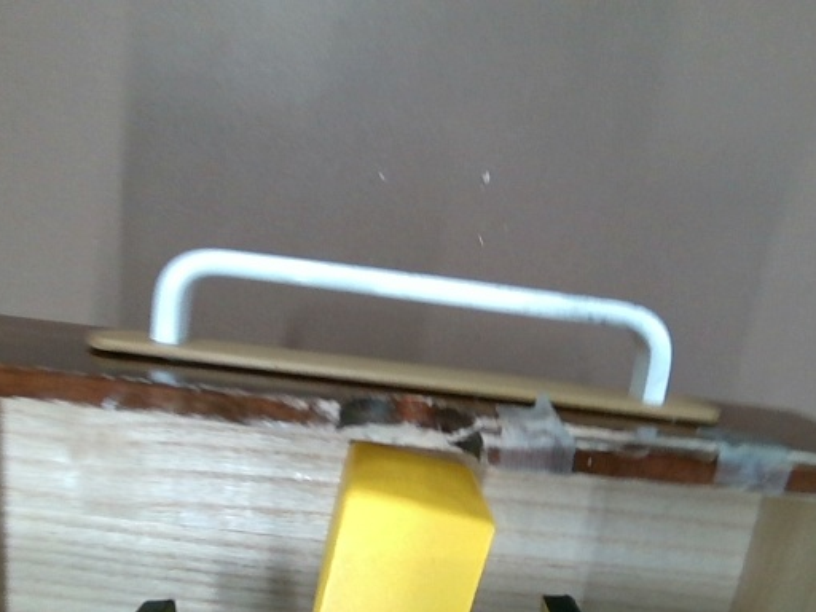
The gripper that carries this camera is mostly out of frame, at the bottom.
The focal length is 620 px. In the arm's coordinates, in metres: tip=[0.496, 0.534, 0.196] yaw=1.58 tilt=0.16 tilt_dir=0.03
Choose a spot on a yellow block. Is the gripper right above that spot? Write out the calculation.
Yellow block: pixel (405, 542)
Going straight down, the gripper lands at: (363, 566)
Gap right in the picture ≈ 0.013 m
Gap up in the picture ≈ 0.008 m
Picture right, in the arm's axes = (cos(yaw), sin(yaw)) = (cos(1.58), sin(1.58)) = (-0.009, 1.000)
Picture up, in the arm's axes = (-sin(yaw), cos(yaw)) = (-1.000, -0.009)
Move = gap right × picture right + gap up × picture up = 0.013 × (-0.009, 1.000) + 0.008 × (-1.000, -0.009) = (-0.008, 0.013) m
Target = tip + move = (0.496, 0.534) + (-0.008, 0.013) = (0.488, 0.547) m
Distance to move = √((-0.008)² + 0.013²) = 0.015 m
Lined up (within 0.02 m)? 0.015 < 0.02, so yes
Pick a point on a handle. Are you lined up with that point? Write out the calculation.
Handle: pixel (413, 295)
Going straight down, the gripper lands at: (363, 566)
Gap right in the picture ≈ 0.017 m
Gap up in the picture ≈ 0.077 m
Picture right, in the arm's axes = (cos(yaw), sin(yaw)) = (cos(1.58), sin(1.58)) = (-0.009, 1.000)
Picture up, in the arm's axes = (-sin(yaw), cos(yaw)) = (-1.000, -0.009)
Move = gap right × picture right + gap up × picture up = 0.017 × (-0.009, 1.000) + 0.077 × (-1.000, -0.009) = (-0.077, 0.016) m
Target = tip + move = (0.496, 0.534) + (-0.077, 0.016) = (0.419, 0.550) m
Distance to move = √((-0.077)² + 0.016²) = 0.079 m
Lined up (within 0.02 m)? 0.079 ≥ 0.02, so no
